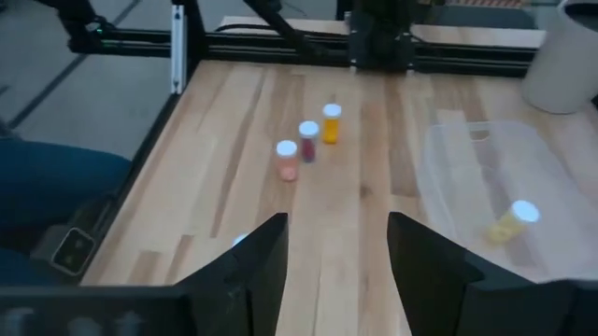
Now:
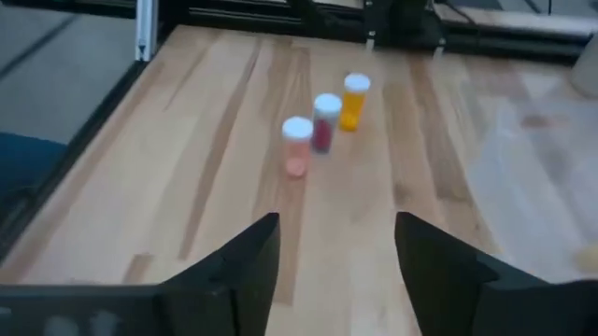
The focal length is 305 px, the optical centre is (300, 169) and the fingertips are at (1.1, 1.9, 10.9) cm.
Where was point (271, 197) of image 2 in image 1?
[271, 195]
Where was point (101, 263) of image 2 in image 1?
[162, 240]
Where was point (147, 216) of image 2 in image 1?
[188, 209]
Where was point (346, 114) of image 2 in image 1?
[327, 132]
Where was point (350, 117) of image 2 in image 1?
[330, 134]
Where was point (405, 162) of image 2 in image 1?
[370, 167]
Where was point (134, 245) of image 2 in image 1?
[181, 228]
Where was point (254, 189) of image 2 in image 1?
[260, 188]
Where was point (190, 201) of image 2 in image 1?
[216, 199]
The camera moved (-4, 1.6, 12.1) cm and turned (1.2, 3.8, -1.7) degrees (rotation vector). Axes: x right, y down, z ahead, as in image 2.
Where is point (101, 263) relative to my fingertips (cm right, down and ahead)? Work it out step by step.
Same point in image 1: (162, 240)
Lens distortion: small
With the camera's turn undone = (162, 240) rotated by (-1.2, -3.8, 1.7) degrees = (134, 245)
Parallax in x = 134 − 101 = 33 px
Pixels from centre = 134 − 300 = -166 px
Depth = (focal length × move right − pixels from centre × move ahead) / parallax = (305 × (-4) − (-166) × 12.1) / 33 = (-1220 − (-2008.6)) / 33 = 788.6 / 33 = 23.9 cm
Right of the camera ≈ -15.8 cm
Down from the camera ≈ 7.5 cm
From the fingertips = (right, down, depth) − fingertips = (-15.8, 7.5, 23.9) − (1.1, 1.9, 10.9) = (-16.9, 5.6, 13.0) cm
Is that point where the fingertips would close? no
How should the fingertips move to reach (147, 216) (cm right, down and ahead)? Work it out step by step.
Same point in image 1: (188, 209)
Lens distortion: small
With the camera's turn undone = (188, 209) rotated by (-1.2, -3.8, 1.7) degrees = (163, 213)
Parallax in x = 163 − 147 = 16 px
Pixels from centre = 163 − 300 = -137 px
Depth = (focal length × move right − pixels from centre × move ahead) / parallax = (305 × (-4) − (-137) × 12.1) / 16 = (-1220 − (-1657.7)) / 16 = 437.7 / 16 = 27.4 cm
Right of the camera = (x − centre x) × depth / focal length = (147 − 300) × 27.4 / 305 = -13.7 cm
Down from the camera = (y − centre y) × depth / focal length = (216 − 169) × 27.4 / 305 = 4.2 cm
From the fingertips = (right, down, depth) − fingertips = (-13.7, 4.2, 27.4) − (1.1, 1.9, 10.9) = (-14.8, 2.3, 16.5) cm
Is that point where the fingertips would close? no
